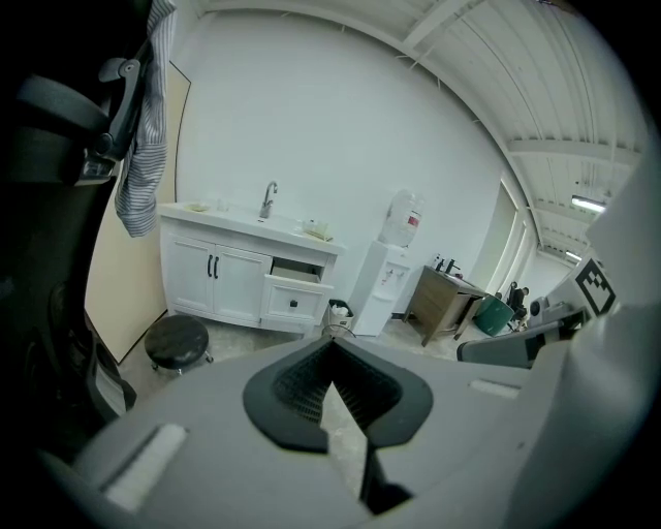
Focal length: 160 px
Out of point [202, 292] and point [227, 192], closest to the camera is point [202, 292].
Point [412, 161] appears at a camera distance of 1162 mm.
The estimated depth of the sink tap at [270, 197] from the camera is 980 mm.
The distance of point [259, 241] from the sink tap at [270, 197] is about 439 mm.
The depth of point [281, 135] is 904 mm.
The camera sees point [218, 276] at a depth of 722 mm.
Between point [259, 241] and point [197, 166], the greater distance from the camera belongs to point [197, 166].
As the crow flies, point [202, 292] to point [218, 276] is 161 mm.
